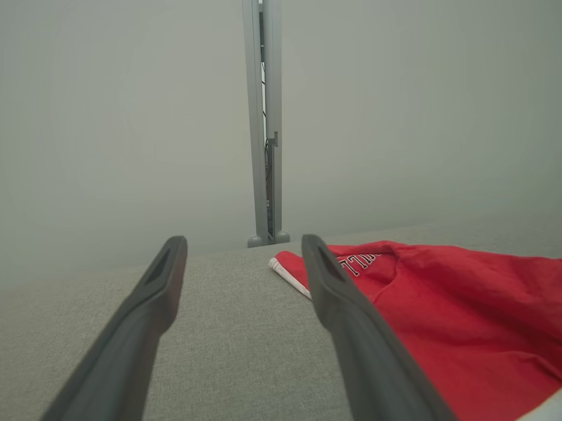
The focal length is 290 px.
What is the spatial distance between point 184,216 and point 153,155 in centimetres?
16.0

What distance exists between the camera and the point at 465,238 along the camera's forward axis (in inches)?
19.28

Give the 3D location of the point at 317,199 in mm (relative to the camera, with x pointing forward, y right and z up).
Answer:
(774, 94, 31)

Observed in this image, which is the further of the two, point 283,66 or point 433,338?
point 283,66

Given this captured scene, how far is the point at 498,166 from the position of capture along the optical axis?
0.85m

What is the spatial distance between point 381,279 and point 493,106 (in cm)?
71.3

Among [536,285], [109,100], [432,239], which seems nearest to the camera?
[536,285]

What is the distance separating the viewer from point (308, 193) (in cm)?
76.3

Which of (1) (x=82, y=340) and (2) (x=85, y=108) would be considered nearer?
(1) (x=82, y=340)

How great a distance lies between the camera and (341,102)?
0.69 m

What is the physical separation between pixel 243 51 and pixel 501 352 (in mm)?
628

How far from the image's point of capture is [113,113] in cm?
57.3

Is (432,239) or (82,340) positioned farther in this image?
(432,239)

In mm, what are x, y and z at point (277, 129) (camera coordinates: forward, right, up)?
(681, -11, 191)

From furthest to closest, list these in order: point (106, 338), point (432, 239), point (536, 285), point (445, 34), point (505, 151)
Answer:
point (505, 151) > point (445, 34) > point (432, 239) > point (536, 285) > point (106, 338)

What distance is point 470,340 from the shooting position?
25.8 cm

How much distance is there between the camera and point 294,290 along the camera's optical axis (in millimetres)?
346

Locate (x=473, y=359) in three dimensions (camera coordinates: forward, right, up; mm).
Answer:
(247, 161, -125)

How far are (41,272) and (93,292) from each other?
1.526 feet

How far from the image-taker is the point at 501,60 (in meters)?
0.74

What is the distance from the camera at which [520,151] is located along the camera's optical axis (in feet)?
2.78

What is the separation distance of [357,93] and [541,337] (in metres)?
0.59

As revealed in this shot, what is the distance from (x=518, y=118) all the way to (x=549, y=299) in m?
0.78
